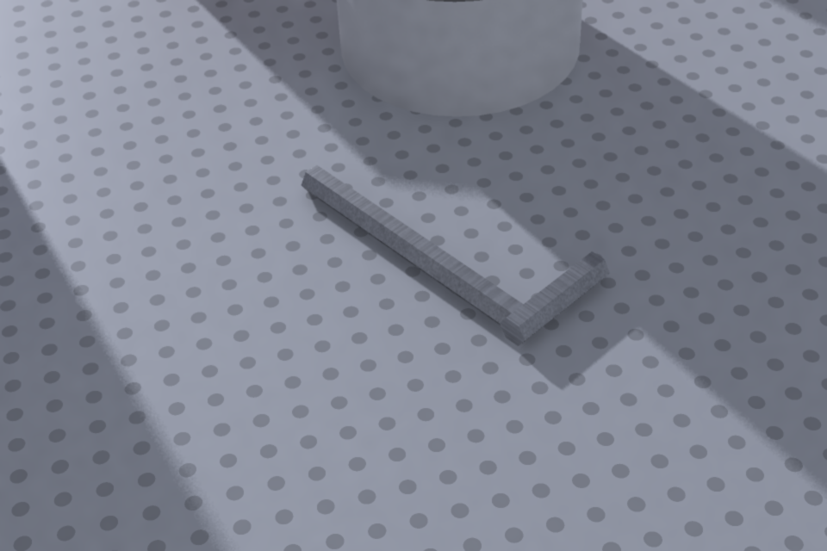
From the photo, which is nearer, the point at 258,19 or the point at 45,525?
the point at 45,525

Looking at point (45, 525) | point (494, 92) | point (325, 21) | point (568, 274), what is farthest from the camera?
point (325, 21)

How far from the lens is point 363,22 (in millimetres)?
377

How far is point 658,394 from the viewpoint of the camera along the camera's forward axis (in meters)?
0.307

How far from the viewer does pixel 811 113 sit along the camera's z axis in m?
0.381

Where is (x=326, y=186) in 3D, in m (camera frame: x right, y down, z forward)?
(-0.024, -0.024, 0.354)

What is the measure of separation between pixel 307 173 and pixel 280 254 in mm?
26

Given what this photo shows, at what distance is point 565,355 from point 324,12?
167mm

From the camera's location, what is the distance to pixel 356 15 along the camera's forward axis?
1.244 ft

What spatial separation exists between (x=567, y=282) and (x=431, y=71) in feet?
0.283

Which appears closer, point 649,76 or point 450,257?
point 450,257

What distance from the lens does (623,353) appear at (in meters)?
0.317

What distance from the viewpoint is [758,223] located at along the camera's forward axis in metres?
0.348

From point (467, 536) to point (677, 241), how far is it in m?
0.108

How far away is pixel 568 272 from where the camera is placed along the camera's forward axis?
32.7 cm

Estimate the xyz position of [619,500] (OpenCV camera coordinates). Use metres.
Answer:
(0.046, 0.050, 0.287)

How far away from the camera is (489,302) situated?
322mm
